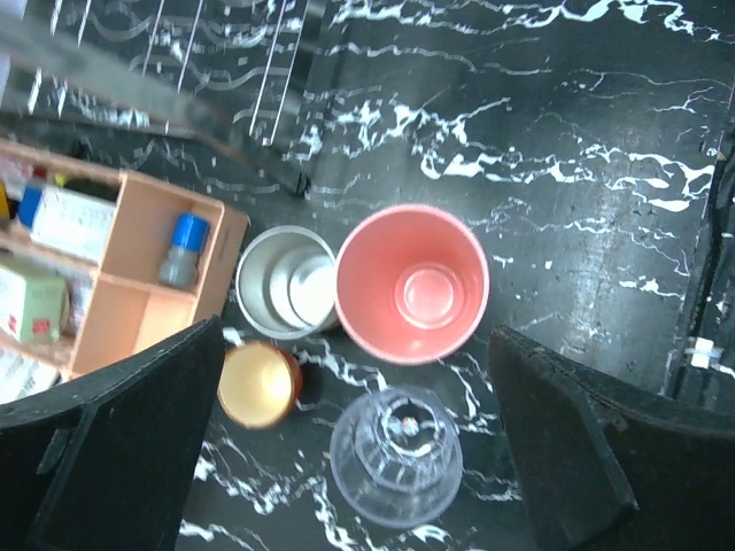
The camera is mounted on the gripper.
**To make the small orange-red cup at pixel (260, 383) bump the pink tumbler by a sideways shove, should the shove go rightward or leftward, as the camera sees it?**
rightward

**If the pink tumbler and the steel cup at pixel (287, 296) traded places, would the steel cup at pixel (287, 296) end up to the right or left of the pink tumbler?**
right

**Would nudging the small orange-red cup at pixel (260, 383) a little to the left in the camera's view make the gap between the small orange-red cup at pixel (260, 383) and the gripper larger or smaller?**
larger

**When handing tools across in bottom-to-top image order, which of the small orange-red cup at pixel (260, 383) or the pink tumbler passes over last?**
the pink tumbler

